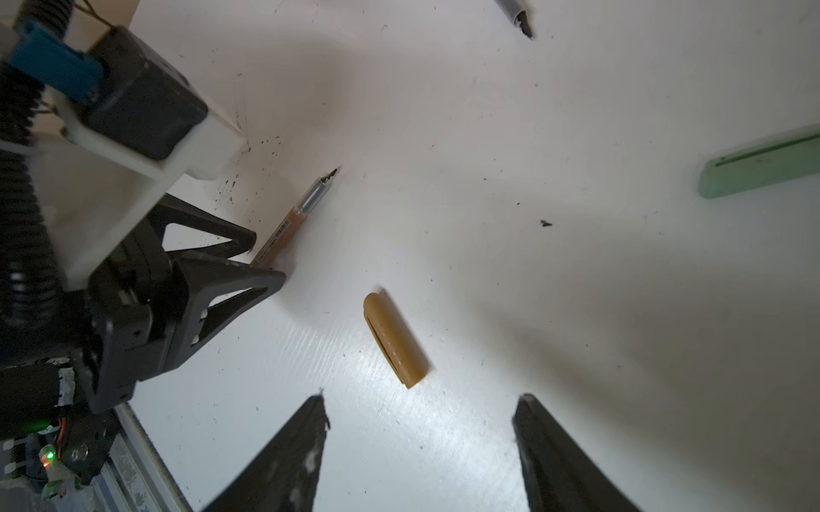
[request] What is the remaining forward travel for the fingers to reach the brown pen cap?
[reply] 6.5 cm
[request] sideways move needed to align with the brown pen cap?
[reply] left: 0.9 cm
